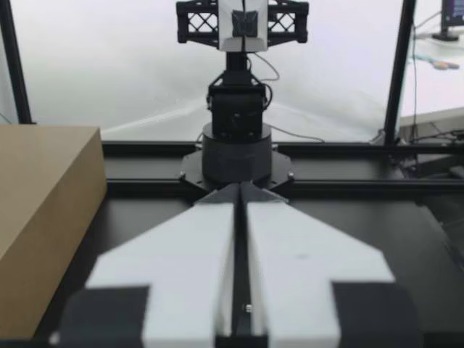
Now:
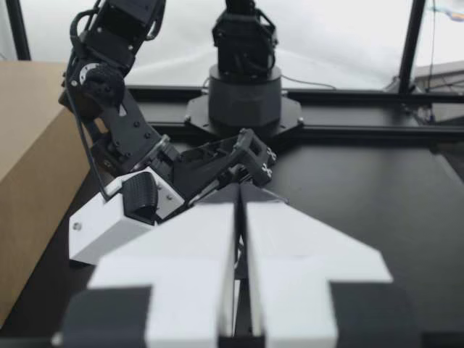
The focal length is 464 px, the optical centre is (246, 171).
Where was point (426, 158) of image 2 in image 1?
[412, 210]
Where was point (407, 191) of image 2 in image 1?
[394, 246]
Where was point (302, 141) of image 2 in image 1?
[293, 195]
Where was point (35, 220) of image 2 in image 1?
[35, 285]
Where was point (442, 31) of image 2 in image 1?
[425, 80]
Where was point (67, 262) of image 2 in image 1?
hidden
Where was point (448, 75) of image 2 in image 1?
[432, 125]
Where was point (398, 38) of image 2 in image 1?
[382, 93]
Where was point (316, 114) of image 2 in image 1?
[306, 168]
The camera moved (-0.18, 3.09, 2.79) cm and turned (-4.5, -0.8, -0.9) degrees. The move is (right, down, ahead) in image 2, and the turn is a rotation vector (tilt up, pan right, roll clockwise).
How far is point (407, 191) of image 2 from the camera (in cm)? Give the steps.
Match in image 1: (394, 246)
Lens distortion: small
Corrected for the turn = (394, 246) rotated by (4.5, 0.8, 0.9) degrees = (399, 212)
Shift in y = 212 − 191 = 21 px
Pixels from centre = 212 − 171 = 41 px
Depth = (focal length × move down − pixels from centre × move ahead) / shift = (464 × 3.09 − 41 × 2.79) / 21 = (1433.76 − 114.39) / 21 = 1319.37 / 21 = 62.8 cm
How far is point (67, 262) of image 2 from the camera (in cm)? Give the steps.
Match in image 1: hidden, so can't triangulate
Depth by eye ≈ 50.6 cm
